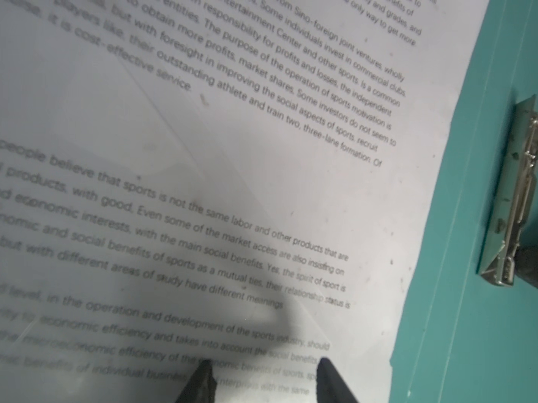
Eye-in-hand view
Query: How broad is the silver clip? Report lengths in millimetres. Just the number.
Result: 19
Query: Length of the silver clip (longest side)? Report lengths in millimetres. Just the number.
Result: 93
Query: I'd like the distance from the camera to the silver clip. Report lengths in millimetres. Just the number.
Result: 139
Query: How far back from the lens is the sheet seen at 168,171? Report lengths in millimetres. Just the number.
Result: 89
